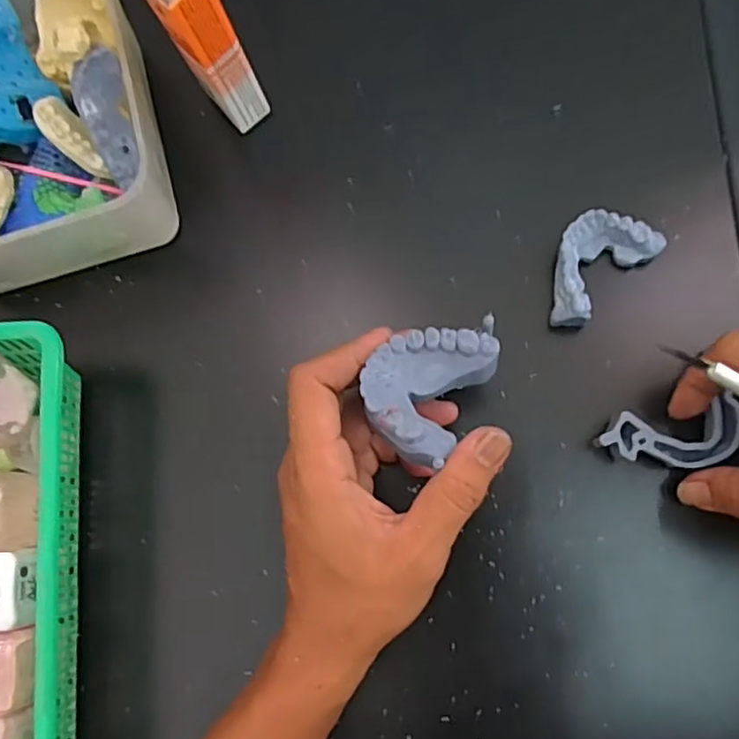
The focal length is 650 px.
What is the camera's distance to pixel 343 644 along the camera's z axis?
0.913ft

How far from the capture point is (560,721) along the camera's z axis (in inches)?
12.54

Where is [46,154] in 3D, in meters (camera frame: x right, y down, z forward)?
(-0.187, -0.119, 0.402)

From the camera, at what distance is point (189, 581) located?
0.42m

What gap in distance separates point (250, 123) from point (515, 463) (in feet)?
0.82

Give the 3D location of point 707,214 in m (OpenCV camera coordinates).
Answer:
(0.184, -0.080, 0.367)

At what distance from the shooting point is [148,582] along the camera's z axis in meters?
0.40

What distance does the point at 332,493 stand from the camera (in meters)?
0.28

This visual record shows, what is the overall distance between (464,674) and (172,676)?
200mm

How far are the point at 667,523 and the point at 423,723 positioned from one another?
0.558 feet

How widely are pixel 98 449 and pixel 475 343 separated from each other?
238mm

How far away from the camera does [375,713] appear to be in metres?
0.33

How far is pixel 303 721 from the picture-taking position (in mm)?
280

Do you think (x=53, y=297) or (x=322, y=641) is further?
(x=53, y=297)

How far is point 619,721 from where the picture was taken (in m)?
0.32

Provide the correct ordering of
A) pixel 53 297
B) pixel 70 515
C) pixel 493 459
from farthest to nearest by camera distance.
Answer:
1. pixel 53 297
2. pixel 70 515
3. pixel 493 459

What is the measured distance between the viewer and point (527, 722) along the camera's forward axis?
32.1 cm

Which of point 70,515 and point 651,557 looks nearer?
point 651,557

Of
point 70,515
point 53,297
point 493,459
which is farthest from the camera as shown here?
point 53,297

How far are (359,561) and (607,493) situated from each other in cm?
14.9

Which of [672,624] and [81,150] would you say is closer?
[672,624]

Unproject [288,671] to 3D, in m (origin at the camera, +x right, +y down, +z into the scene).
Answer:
(-0.038, 0.142, 0.284)

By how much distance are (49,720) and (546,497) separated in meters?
0.28
